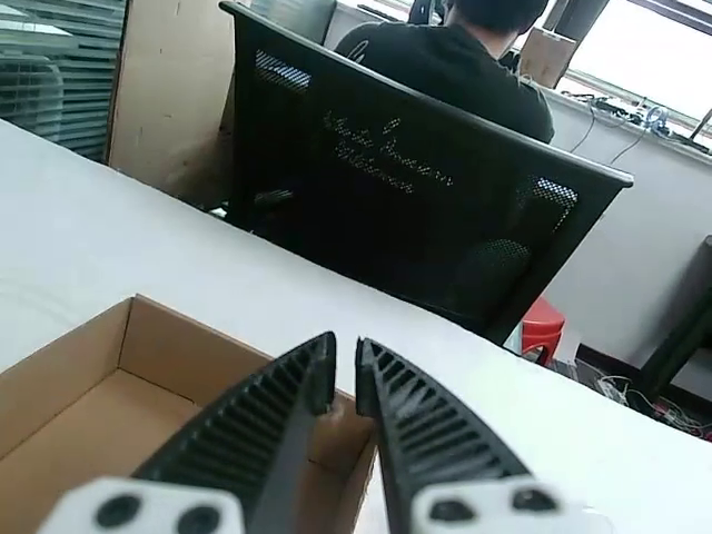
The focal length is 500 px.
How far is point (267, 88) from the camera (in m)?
0.58
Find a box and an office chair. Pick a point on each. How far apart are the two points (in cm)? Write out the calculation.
Box: pixel (99, 384), depth: about 29.4 cm
Office chair: pixel (423, 211), depth: about 58.8 cm
Difference across the image: about 26.4 cm
Depth difference = 58.8 - 29.4 = 29.4 cm
Total distance = sqrt(difference across the image^2 + depth difference^2) = sqrt(26.4^2 + 29.4^2) = 39.5 cm
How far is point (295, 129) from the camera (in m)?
0.59
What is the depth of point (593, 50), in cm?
167.8
